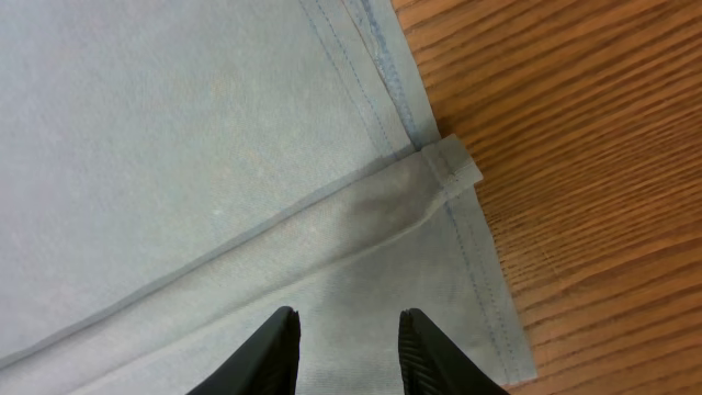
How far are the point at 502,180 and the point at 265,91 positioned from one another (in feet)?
0.375

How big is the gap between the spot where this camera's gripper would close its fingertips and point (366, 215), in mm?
82

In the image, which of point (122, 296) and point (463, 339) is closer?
point (463, 339)

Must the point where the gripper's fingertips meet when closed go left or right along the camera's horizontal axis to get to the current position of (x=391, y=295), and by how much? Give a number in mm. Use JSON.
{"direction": "right", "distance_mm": 22}

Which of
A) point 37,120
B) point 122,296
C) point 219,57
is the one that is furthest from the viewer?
point 122,296

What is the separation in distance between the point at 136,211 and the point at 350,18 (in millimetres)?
146

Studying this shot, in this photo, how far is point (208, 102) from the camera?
16.7 cm

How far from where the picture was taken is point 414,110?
0.511 ft

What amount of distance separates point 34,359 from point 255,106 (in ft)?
0.740

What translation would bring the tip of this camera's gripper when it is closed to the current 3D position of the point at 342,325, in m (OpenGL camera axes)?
(-0.003, -0.034, -0.096)

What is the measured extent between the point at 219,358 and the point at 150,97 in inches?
5.87

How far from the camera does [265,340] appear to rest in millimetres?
71

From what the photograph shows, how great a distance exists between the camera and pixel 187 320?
0.203 meters

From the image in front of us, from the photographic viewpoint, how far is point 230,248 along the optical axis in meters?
0.186

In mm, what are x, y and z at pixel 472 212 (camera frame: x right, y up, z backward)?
(58, -8, -165)

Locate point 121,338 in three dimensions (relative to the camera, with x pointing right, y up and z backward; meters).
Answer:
(-0.137, -0.086, -0.213)

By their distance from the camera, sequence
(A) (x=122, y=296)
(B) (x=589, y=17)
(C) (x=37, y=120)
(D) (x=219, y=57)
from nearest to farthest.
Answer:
(B) (x=589, y=17) → (D) (x=219, y=57) → (C) (x=37, y=120) → (A) (x=122, y=296)

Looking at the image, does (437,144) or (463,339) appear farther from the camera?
(463,339)

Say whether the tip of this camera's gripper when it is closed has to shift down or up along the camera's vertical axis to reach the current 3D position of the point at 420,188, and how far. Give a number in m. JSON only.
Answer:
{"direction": "up", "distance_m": 0.038}

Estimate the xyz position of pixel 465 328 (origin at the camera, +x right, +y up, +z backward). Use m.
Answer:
(0.060, -0.068, -0.181)

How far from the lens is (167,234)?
0.189 meters

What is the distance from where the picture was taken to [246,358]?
64 millimetres

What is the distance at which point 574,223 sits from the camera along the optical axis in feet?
0.524

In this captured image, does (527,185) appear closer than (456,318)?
Yes

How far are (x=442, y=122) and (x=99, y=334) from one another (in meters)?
0.233

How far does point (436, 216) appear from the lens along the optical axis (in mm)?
168
